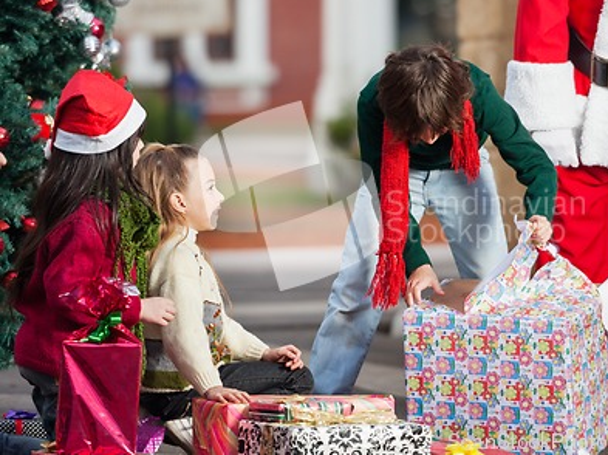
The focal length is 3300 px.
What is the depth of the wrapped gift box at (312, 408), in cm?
829.7
